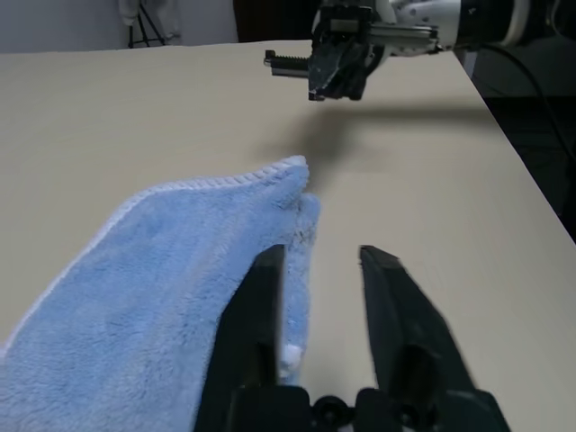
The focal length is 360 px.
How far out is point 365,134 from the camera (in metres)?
0.32

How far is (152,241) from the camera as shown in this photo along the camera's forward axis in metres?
0.23

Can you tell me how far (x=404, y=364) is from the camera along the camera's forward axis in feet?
0.24

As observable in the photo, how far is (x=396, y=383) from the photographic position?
0.252 ft

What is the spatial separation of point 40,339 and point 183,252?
0.09m

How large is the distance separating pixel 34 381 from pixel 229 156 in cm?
20.6

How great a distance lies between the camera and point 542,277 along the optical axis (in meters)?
0.20

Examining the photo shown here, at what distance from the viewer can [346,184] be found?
27.0 centimetres

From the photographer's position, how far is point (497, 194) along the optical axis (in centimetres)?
25.1

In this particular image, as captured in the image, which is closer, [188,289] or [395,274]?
[395,274]

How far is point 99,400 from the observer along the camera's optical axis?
0.527 ft

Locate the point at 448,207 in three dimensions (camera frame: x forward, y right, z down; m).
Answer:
(0.245, 0.111, -0.008)

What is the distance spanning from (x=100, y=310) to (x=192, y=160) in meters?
0.15

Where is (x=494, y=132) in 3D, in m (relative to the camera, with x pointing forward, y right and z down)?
(0.311, 0.183, -0.076)

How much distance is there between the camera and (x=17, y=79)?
0.50m

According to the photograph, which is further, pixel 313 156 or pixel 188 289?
pixel 313 156

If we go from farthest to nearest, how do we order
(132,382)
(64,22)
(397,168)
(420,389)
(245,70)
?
(64,22) → (245,70) → (397,168) → (132,382) → (420,389)

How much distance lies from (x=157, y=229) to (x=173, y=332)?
8.5 cm

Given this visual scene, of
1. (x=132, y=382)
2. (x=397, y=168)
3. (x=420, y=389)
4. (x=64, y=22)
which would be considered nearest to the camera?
(x=420, y=389)

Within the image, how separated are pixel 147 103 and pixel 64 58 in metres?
0.28

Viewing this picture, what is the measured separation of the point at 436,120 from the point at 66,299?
0.33 m

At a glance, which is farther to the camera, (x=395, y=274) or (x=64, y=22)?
(x=64, y=22)

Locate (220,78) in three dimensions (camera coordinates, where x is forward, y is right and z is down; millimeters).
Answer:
(445, -84, -177)
